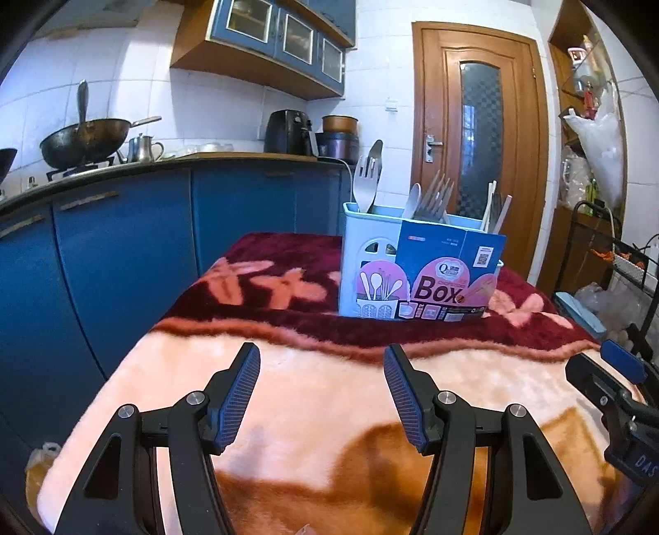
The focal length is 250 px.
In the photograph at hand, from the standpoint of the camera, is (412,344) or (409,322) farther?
(409,322)

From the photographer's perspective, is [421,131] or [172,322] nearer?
[172,322]

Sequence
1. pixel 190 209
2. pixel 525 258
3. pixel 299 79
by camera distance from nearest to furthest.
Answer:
pixel 190 209 < pixel 299 79 < pixel 525 258

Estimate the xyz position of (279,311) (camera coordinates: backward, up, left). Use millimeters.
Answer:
(-270, -32, 48)

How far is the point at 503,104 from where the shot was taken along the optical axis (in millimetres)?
935

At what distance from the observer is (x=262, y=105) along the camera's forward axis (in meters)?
1.228

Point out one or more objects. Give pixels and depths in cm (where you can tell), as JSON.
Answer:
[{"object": "spoon", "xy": [412, 201]}, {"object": "light blue utensil holder", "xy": [421, 272], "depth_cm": 23.4}, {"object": "wooden door", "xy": [481, 145], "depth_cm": 112.3}]

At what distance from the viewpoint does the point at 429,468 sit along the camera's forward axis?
0.364ft

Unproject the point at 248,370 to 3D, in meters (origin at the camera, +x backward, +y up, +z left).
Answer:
(-0.100, -0.037, 0.032)

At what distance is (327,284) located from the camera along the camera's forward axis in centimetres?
33.7

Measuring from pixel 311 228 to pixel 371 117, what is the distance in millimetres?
945

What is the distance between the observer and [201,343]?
0.689ft

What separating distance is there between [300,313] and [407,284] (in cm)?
11.5

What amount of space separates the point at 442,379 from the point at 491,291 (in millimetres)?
141

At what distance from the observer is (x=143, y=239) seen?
49.8 cm

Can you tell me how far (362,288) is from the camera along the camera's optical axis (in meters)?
0.254

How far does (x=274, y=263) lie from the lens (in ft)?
1.292

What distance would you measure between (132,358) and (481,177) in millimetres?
1654
